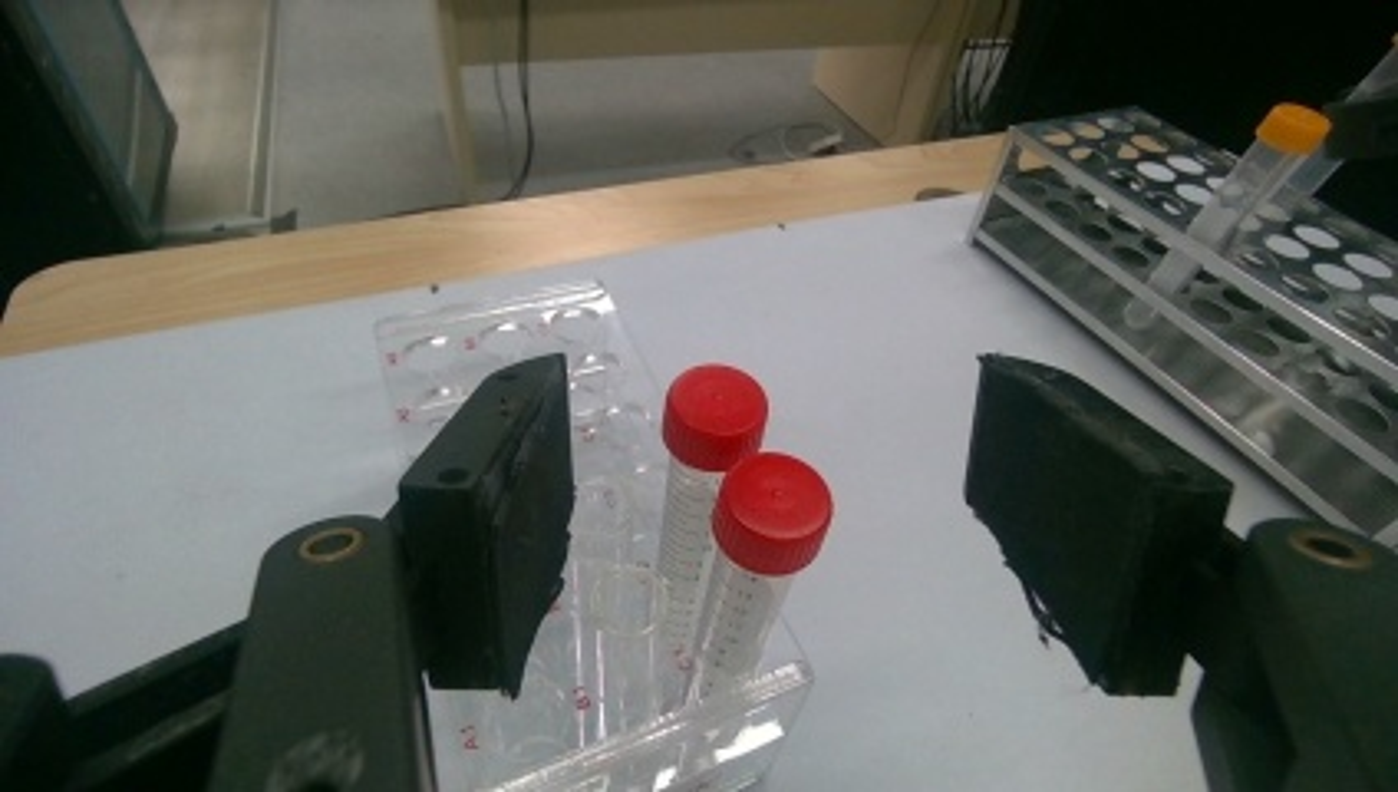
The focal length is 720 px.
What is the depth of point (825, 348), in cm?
35.2
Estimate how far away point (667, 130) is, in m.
2.006
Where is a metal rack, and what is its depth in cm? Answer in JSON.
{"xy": [1267, 344], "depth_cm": 30.2}
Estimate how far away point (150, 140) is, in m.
1.428
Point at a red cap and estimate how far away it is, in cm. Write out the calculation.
Position in the image: (773, 506)
Endpoints: (757, 573), (786, 458)
Span in pixels = √((786 - 757)² + (573 - 458)²) = 119 px
True span ≈ 2.2 cm
Depth = focal length · true span / span in pixels = 720 · 2.2 / 119 = 13.3 cm
